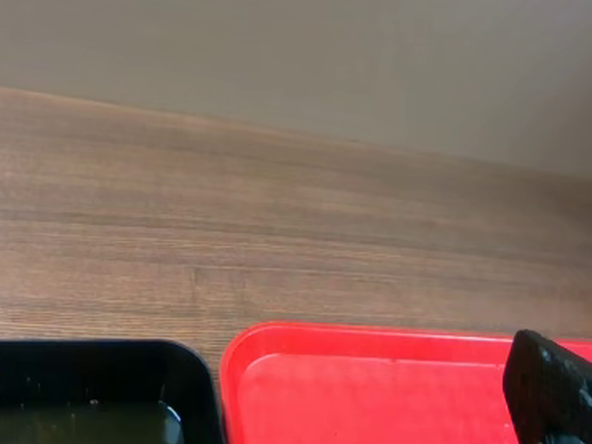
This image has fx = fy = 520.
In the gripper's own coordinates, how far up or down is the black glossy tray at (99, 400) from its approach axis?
Down: 0.150 m.
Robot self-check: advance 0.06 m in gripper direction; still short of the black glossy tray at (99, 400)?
Yes.
